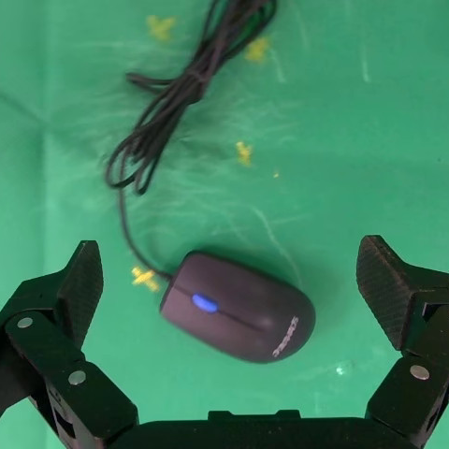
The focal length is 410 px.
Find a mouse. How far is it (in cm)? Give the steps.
Pixel: (238, 307)
Edge pixels: (170, 279), (305, 341)
Size in pixels = √((305 − 170)² + (341 − 279)²) = 149 px
Real size ≈ 10.3 cm
Depth = focal length × real size ÷ size in pixels = 410 × 10.3 ÷ 149 = 28.3 cm
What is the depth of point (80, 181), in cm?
23.6
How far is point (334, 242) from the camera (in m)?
0.292
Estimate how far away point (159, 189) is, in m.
0.249
